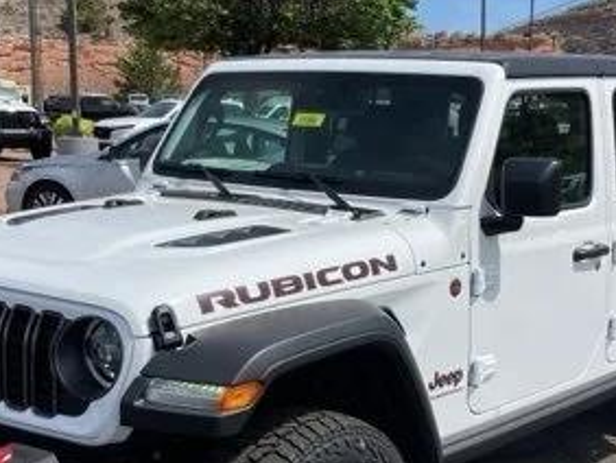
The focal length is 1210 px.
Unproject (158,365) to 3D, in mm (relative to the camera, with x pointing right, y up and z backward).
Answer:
(-377, -339, -3055)

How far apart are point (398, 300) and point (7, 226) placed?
1.34 metres

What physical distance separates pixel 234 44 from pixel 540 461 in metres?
27.8

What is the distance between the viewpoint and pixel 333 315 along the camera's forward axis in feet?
11.0

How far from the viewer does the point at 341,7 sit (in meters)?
31.8

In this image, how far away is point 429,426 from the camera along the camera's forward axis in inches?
145

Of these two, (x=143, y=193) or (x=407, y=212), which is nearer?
(x=407, y=212)

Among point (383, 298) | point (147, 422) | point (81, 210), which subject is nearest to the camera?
point (147, 422)

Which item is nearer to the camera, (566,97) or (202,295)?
(202,295)

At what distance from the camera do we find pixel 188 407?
9.75 ft

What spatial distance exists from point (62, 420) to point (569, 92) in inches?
94.3

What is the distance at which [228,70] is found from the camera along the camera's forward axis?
500 centimetres

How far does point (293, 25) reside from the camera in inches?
1264

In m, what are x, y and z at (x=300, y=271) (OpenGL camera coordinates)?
(-0.02, -0.12, -3.45)

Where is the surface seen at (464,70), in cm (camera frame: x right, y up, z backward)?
(55, 56, -428)

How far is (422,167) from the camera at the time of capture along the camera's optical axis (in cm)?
415

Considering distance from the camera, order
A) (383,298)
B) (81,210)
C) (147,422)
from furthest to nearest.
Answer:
(81,210), (383,298), (147,422)

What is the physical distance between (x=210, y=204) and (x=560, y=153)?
51.9 inches

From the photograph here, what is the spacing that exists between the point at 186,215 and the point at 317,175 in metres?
0.50

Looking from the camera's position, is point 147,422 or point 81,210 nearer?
point 147,422

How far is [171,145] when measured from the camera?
5.01 m

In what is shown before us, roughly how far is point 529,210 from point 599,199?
3.21 feet

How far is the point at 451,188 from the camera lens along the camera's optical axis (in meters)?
4.03
